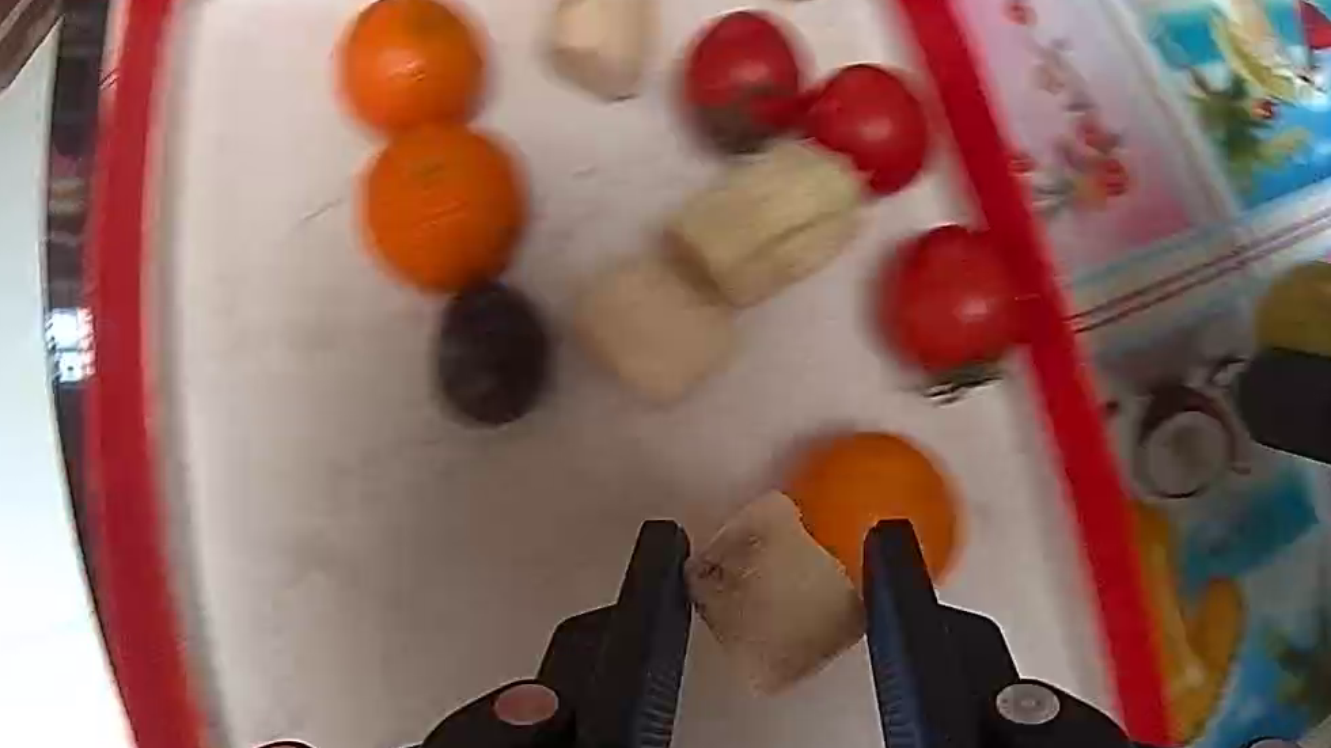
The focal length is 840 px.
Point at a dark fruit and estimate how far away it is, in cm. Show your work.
Pixel: (493, 348)
Edges: (494, 283), (494, 425)
Span in pixels = 425 − 283 = 142 px
Real span ≈ 2.8 cm
Depth = focal length × real span ÷ span in pixels = 840 × 2.8 ÷ 142 = 16.6 cm
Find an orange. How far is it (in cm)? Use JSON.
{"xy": [442, 188], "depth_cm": 15.3}
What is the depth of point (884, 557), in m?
0.107
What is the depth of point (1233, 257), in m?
0.222
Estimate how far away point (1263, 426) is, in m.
0.133
